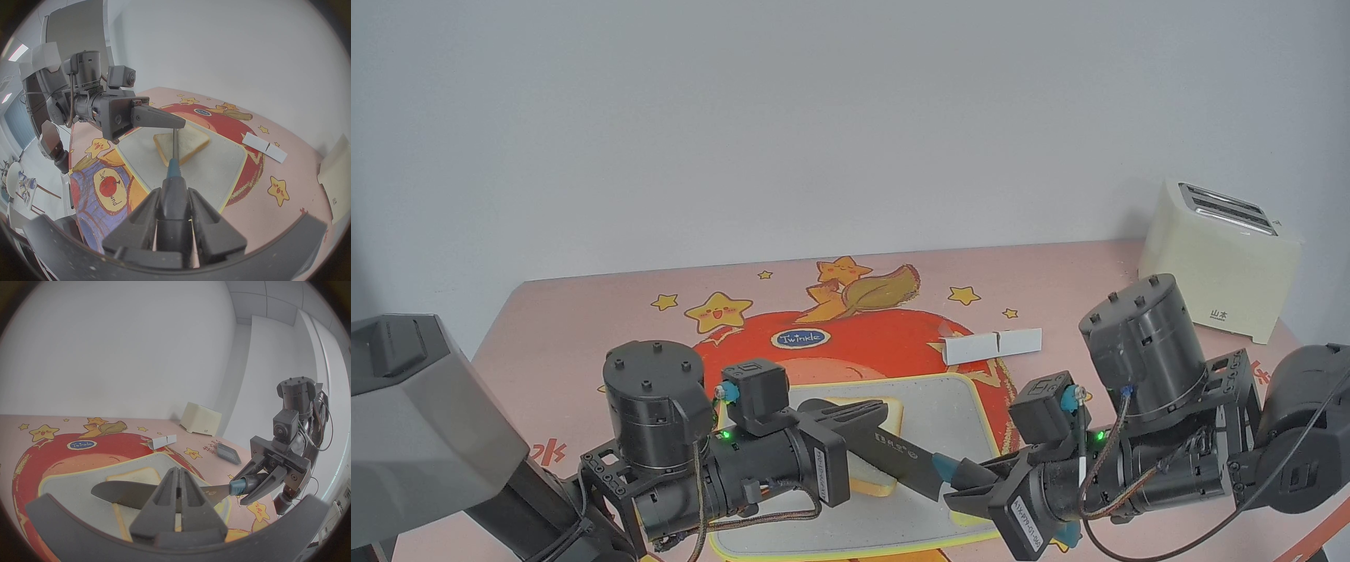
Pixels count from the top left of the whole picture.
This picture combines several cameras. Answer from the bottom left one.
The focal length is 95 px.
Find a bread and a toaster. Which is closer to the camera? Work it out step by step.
Bread: at (135, 474), depth ≈ 13.7 cm
Toaster: at (200, 420), depth ≈ 50.6 cm
Depths: 13.7 < 50.6
Closer: bread
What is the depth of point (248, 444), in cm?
107.5
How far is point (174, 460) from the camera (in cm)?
22.1
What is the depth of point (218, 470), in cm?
23.4
